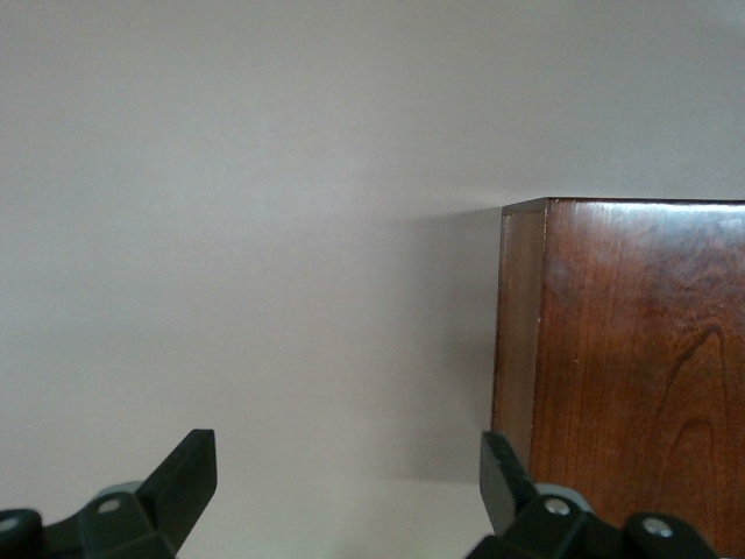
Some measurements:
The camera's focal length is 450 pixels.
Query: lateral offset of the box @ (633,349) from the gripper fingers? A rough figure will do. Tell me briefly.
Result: Maybe 25 centimetres to the right.
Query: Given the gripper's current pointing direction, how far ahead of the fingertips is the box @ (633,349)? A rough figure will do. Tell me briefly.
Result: 25 centimetres more.
